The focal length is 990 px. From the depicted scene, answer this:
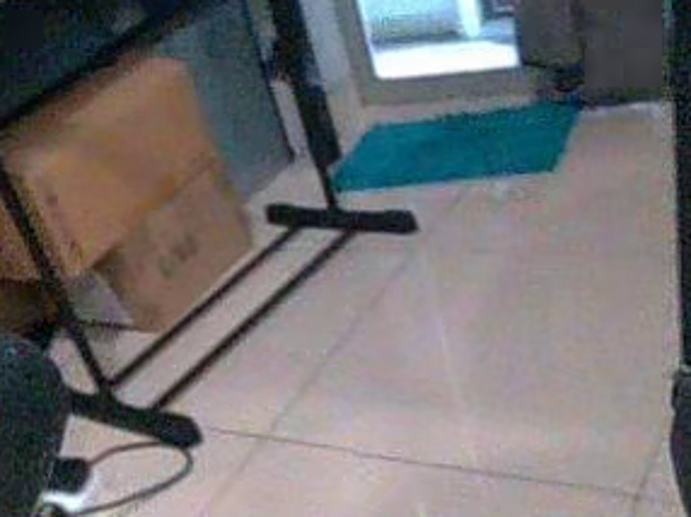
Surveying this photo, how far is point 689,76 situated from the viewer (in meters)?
1.095

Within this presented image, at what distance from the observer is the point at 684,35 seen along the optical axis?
108.2 centimetres

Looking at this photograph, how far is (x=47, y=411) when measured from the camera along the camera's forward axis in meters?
0.093

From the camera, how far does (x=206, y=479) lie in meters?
1.418
